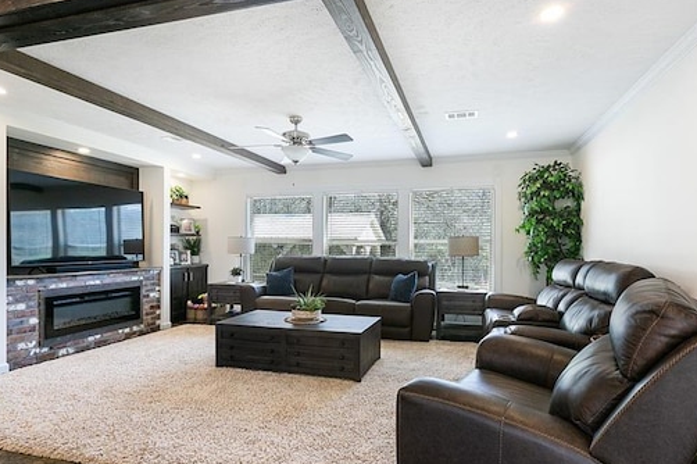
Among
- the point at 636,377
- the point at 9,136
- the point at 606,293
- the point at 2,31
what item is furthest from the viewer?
the point at 9,136

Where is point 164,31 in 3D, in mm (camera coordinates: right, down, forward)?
(-1170, -1275, 2633)

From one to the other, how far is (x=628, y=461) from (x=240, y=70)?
3.29 meters

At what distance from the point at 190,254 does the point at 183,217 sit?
69 centimetres

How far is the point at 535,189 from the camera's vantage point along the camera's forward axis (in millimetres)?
5075

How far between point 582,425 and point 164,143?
557cm

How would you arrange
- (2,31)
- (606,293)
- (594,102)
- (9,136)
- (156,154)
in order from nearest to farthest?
(2,31) → (606,293) → (594,102) → (9,136) → (156,154)

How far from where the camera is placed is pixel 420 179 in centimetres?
611

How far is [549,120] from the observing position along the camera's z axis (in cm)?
421

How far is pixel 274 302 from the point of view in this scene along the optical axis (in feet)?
17.4

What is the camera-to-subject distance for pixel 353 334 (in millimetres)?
3443

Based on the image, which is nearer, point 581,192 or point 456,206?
point 581,192

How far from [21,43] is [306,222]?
472 cm

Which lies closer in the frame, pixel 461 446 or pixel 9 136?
pixel 461 446

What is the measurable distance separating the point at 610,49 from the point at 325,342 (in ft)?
10.2

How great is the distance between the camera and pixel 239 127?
4.64 metres

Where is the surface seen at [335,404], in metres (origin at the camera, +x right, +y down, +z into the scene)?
(-0.09, 1.29, 2.86)

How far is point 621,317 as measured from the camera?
1425 millimetres

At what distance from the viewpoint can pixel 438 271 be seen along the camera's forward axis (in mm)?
6024

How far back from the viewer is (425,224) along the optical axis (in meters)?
6.12

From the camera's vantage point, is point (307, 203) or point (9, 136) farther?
point (307, 203)

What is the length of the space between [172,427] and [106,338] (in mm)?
2977

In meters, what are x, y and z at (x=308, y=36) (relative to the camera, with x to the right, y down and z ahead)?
(-0.25, -1.27, 2.67)
